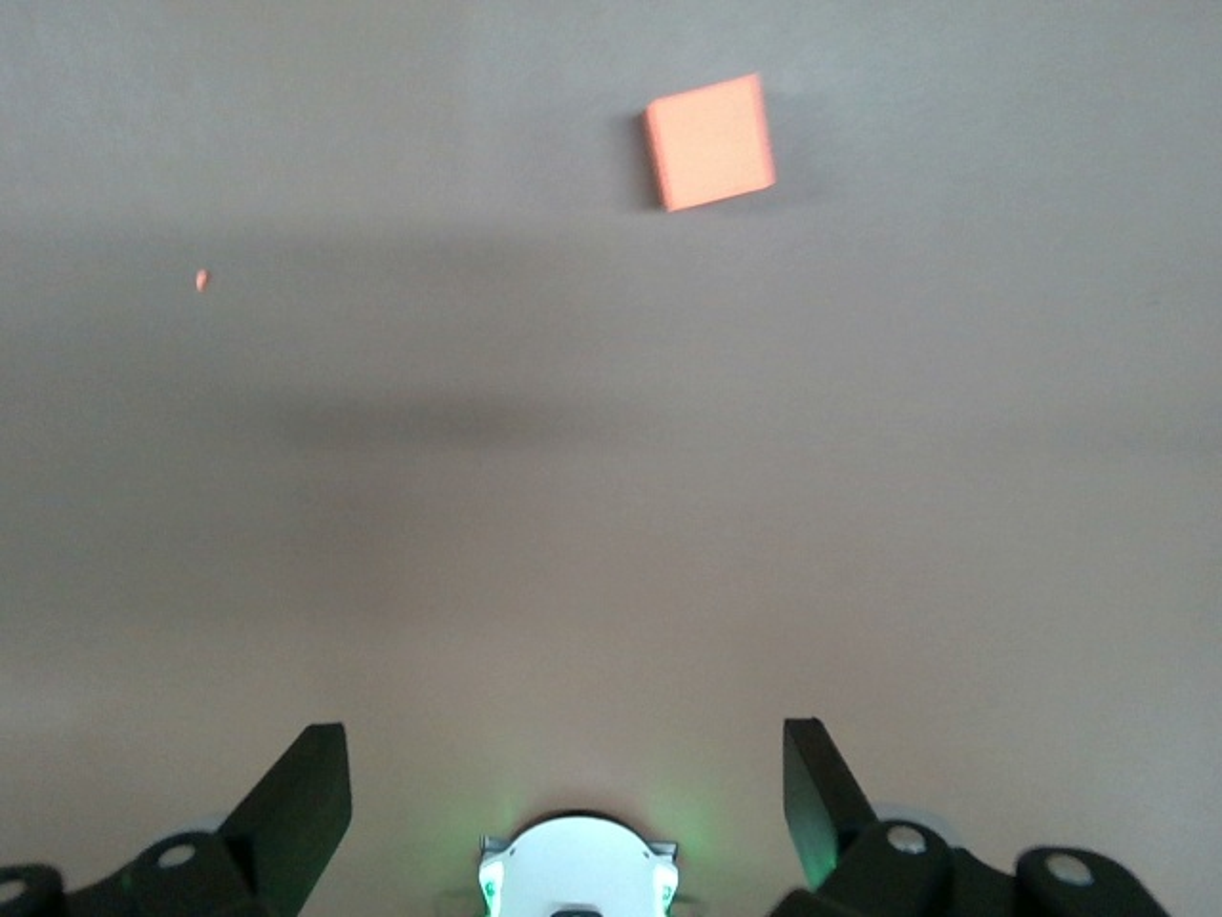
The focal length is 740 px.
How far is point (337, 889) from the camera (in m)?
0.718
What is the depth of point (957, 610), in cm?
59.7
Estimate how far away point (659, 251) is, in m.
0.490
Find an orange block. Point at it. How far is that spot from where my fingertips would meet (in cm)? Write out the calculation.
Where the fingertips would meet: pixel (567, 730), depth ≈ 16.4 cm
Orange block: pixel (711, 144), depth ≈ 40.8 cm
Ahead = object depth - fingertip depth = 40.8 - 16.4 = 24.4 cm
Right of the fingertips ≈ 6.4 cm
Down from the fingertips ≈ -23.6 cm
Distance = √(ahead² + right² + down²) = √(24.4² + 6.4² + (-23.6)²) = 34.5 cm
